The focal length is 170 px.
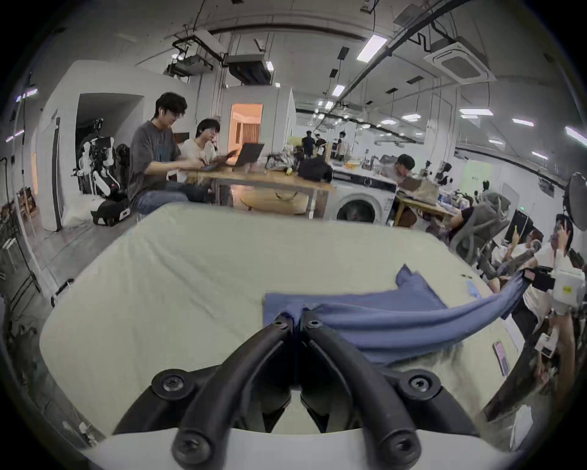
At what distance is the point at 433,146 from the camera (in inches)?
169.94

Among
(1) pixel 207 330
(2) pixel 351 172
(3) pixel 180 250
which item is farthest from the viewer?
(2) pixel 351 172

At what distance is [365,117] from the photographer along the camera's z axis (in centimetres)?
640.2

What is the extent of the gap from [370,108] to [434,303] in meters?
8.862

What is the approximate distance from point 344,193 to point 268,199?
2.420ft

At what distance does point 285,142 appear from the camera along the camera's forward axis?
576.8 cm

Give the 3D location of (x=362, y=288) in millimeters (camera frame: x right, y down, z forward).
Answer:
(228, 175, 537)

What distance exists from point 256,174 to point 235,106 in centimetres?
576.9

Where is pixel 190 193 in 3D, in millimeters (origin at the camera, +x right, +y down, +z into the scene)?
(-842, -342, 1234)

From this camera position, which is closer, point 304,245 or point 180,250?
point 180,250

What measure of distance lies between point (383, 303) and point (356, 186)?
1.023 m

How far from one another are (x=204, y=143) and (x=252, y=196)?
2.417 feet

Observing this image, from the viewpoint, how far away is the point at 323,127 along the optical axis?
21.848 ft

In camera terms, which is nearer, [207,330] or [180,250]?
[207,330]

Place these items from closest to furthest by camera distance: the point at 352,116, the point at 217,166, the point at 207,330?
the point at 207,330 → the point at 217,166 → the point at 352,116

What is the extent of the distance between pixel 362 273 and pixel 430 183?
136.2cm

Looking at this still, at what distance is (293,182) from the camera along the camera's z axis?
43.23 inches

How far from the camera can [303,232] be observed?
85.2 cm

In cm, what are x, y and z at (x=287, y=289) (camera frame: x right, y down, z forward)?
(-1.9, 15.7, 49.7)

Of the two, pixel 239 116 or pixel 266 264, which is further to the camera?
pixel 239 116

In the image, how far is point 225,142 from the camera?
207.29 inches

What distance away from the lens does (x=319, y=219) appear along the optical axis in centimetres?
103.2

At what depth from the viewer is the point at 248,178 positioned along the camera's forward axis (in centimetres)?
101.2
